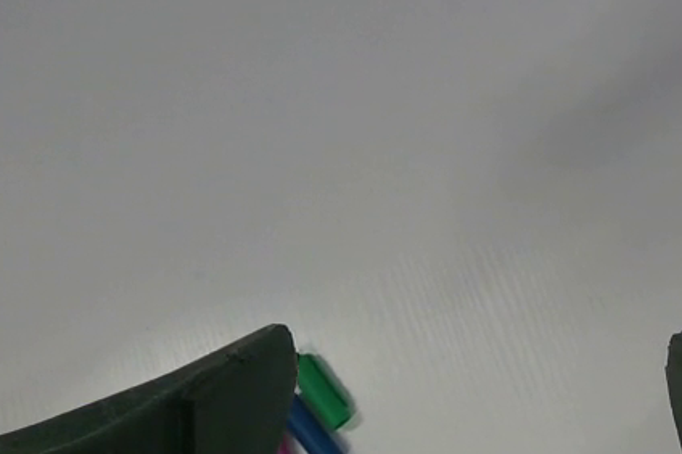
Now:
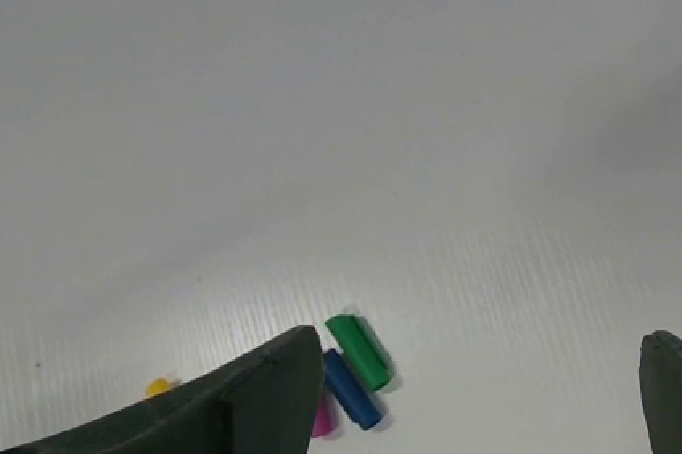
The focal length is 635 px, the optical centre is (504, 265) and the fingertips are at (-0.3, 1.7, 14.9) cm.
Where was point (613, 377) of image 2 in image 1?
[570, 391]
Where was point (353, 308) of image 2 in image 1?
[309, 346]
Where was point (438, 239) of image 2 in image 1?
[391, 269]
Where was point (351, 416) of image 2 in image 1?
out of view
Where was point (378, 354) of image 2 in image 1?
[338, 392]
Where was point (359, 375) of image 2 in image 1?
[319, 415]
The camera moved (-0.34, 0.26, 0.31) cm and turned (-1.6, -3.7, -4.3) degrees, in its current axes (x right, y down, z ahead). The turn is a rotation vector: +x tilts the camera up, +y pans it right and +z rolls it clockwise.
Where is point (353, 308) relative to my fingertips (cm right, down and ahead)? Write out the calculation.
Same point in image 1: (309, 346)
Lens distortion: small
Without the rotation = (309, 346) rotated by (1.6, 3.7, 4.3) degrees = (349, 314)
Disparity in y = 314 - 308 = 6 px, too small to triangulate
Estimated depth ≈ 31.5 cm
Right of the camera = (x - centre x) · depth / focal length = (353 - 504) · 31.5 / 635 = -7.5 cm
Down from the camera = (y - centre y) · depth / focal length = (308 - 265) · 31.5 / 635 = 2.1 cm
Offset = (right, down, depth) - fingertips = (-7.5, 2.1, 31.5) - (-0.3, 1.7, 14.9) = (-7.2, 0.4, 16.6) cm
Between the fingers? no
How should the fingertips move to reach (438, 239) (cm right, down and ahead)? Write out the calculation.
Same point in image 1: (391, 269)
Lens distortion: small
Without the rotation = (391, 269) rotated by (1.6, 3.7, 4.3) degrees = (433, 244)
Disparity in x = 433 - 438 = -5 px, too small to triangulate
Estimated depth ≈ 31.3 cm
Right of the camera = (x - centre x) · depth / focal length = (438 - 504) · 31.3 / 635 = -3.3 cm
Down from the camera = (y - centre y) · depth / focal length = (239 - 265) · 31.3 / 635 = -1.3 cm
Offset = (right, down, depth) - fingertips = (-3.3, -1.3, 31.3) - (-0.3, 1.7, 14.9) = (-3.0, -3.0, 16.4) cm
Between the fingers? no
